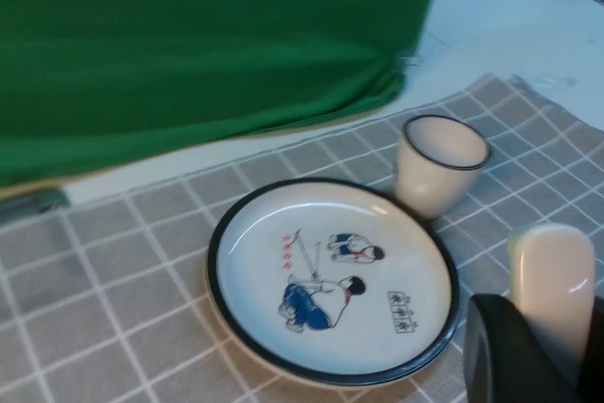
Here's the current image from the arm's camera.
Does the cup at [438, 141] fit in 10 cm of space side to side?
Yep.
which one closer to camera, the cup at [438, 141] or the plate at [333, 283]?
The plate.
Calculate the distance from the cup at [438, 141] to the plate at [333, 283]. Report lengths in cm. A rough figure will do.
About 17 cm.
